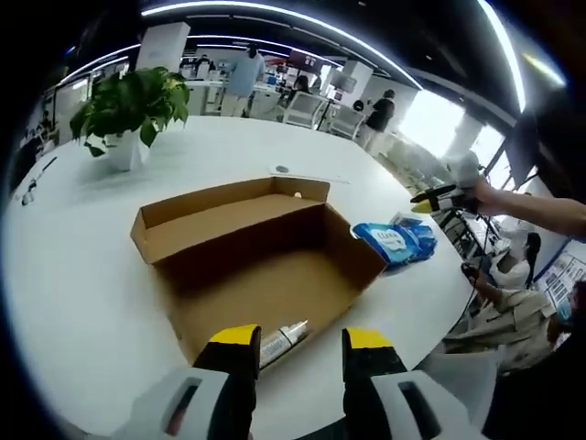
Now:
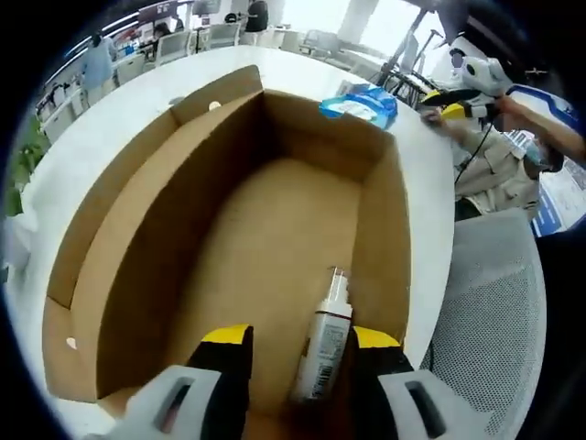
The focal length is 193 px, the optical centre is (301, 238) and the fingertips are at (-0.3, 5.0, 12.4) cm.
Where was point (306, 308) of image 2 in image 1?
[275, 330]
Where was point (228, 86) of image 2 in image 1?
[310, 189]
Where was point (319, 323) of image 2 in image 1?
[276, 336]
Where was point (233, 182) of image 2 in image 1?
[282, 247]
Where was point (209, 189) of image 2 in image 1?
[268, 241]
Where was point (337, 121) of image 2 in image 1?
[357, 242]
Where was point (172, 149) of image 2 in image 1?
[260, 206]
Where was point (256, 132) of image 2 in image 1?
[311, 226]
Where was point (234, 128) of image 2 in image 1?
[298, 218]
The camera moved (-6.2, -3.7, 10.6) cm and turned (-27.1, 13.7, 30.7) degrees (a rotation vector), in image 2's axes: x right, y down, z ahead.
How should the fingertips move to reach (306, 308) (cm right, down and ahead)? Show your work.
In image 1: (275, 330)
Lens distortion: too large to triangulate
Estimated depth ≈ 16.1 cm
Right of the camera ≈ 0.4 cm
Down from the camera ≈ 6.0 cm
From the fingertips = (right, down, depth) − fingertips = (0.4, 6.0, 16.1) − (-0.3, 5.0, 12.4) = (0.7, 1.0, 3.7) cm
Between the fingers? no
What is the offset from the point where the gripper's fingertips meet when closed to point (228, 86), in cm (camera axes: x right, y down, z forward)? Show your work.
In image 1: (310, 189)
Lens distortion: too large to triangulate
Estimated depth ≈ 16.0 cm
Right of the camera ≈ -8.5 cm
Down from the camera ≈ -17.7 cm
From the fingertips = (right, down, depth) − fingertips = (-8.5, -17.7, 16.0) − (-0.3, 5.0, 12.4) = (-8.2, -22.7, 3.6) cm
Between the fingers? no
